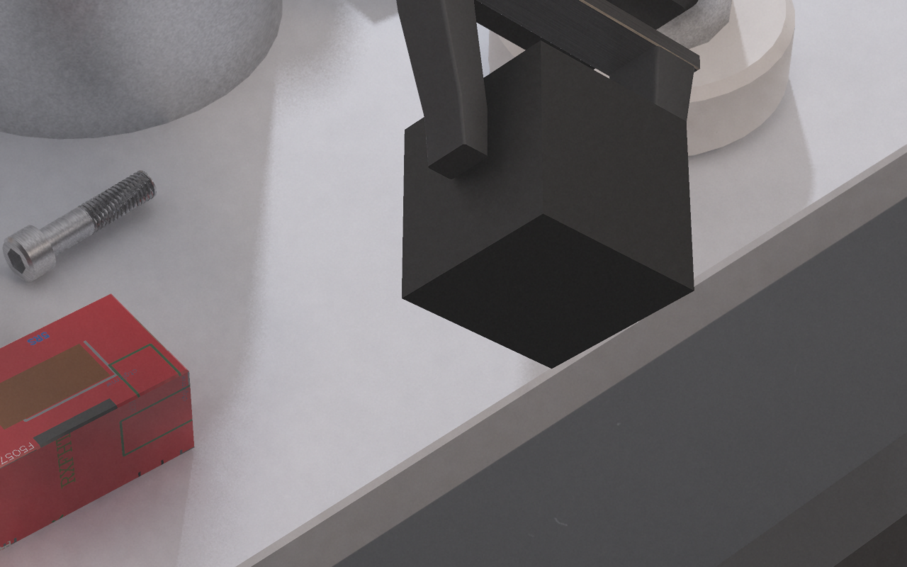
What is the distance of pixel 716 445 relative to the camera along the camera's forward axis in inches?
72.49

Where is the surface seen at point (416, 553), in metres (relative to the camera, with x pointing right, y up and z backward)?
(-0.023, -0.168, -1.769)

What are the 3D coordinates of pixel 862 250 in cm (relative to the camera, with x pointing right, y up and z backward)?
(28.4, 2.3, -198.0)

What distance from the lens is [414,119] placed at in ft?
3.70

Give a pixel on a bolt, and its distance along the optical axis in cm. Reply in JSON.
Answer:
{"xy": [74, 227], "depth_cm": 105.7}

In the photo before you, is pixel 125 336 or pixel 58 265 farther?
pixel 58 265

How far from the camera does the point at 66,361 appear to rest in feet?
3.18

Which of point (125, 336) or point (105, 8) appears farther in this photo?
point (105, 8)

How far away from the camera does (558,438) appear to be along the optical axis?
1.84 m

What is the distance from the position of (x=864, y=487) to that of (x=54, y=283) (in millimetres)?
394

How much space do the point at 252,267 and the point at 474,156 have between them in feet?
0.95

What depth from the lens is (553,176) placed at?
766 mm

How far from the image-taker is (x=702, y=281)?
1064 mm

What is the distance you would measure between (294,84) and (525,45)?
28.6cm

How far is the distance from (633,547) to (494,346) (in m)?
0.76

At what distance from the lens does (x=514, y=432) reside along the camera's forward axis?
1029 millimetres

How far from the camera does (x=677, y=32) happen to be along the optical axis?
1.10 metres
